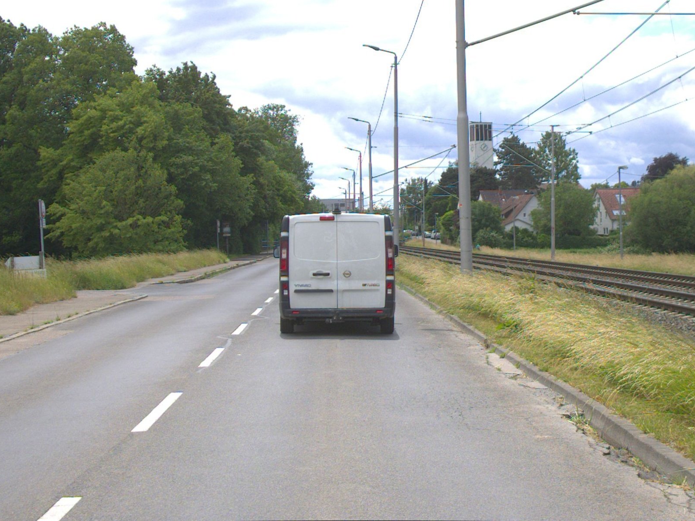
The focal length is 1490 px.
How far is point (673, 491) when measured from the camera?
9240 millimetres

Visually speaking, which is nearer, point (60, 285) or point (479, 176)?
point (479, 176)

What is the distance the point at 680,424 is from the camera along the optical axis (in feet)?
37.4

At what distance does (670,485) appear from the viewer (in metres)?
9.63

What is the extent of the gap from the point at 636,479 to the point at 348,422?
345 cm

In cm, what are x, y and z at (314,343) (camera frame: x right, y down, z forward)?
(-50, 123, 2227)

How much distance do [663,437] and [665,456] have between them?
0.69 m

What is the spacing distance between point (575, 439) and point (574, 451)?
28.2 inches

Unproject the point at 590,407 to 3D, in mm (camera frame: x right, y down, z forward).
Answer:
(2134, 1286, 13054)

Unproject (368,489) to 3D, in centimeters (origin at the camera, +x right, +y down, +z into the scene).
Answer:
(13, 141, 926)

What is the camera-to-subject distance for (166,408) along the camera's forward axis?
13.7 metres

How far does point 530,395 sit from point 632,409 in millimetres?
2446

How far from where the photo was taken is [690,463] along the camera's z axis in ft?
32.5

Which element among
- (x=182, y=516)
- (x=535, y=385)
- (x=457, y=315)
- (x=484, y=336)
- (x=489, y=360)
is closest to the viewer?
(x=182, y=516)

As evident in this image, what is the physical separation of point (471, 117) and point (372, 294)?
7.81 meters

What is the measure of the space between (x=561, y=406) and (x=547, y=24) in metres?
16.8

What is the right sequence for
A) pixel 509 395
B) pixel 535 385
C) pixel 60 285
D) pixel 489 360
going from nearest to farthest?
1. pixel 509 395
2. pixel 535 385
3. pixel 489 360
4. pixel 60 285

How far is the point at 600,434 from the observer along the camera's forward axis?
41.0ft

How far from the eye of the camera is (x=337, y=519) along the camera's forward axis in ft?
27.3

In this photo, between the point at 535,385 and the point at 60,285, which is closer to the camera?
the point at 535,385

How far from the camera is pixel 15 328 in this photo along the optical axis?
27.4 m

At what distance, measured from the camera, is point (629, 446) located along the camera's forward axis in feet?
37.3

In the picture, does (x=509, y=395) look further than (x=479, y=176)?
No
